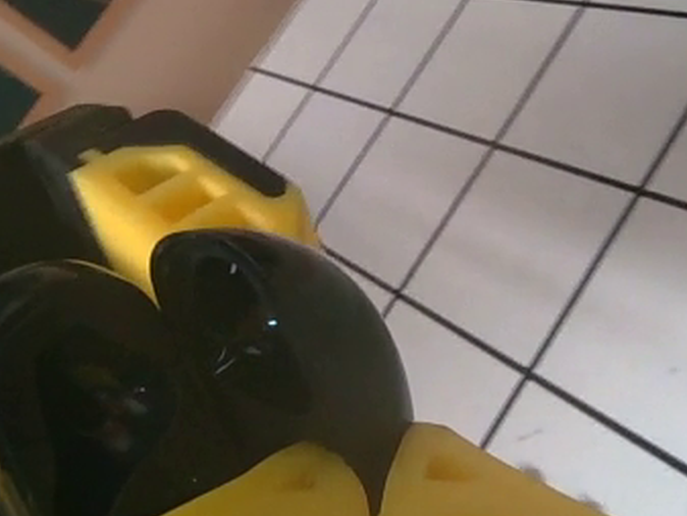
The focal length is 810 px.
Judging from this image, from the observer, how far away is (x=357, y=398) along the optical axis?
0.275 ft

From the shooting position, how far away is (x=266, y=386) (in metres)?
0.084

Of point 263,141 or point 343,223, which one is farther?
point 263,141

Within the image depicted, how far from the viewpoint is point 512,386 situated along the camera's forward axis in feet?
1.226

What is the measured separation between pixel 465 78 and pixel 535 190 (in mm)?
112

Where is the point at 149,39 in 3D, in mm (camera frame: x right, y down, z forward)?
(-171, -193, 701)

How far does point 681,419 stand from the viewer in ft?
1.037

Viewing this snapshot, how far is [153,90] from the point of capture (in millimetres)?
718

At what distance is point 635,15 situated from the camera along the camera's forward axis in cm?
42.6

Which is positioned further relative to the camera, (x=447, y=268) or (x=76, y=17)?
(x=76, y=17)

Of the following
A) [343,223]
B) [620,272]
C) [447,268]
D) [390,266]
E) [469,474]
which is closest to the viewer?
[469,474]

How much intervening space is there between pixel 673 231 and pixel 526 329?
8.0 cm

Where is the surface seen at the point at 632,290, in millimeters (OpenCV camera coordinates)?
(128, 14, 355)

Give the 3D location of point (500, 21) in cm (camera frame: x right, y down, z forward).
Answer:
(10.0, -15.0, 49.8)

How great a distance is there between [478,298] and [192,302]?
33.6 cm

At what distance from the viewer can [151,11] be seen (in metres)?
0.694

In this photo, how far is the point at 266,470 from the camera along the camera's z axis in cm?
8.4

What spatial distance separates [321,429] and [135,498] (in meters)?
0.021

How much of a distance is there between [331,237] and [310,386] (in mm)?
431

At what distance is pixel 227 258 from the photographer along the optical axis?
0.081 meters

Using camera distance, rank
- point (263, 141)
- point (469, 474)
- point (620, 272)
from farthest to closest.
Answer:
1. point (263, 141)
2. point (620, 272)
3. point (469, 474)

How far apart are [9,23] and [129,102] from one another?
0.119m
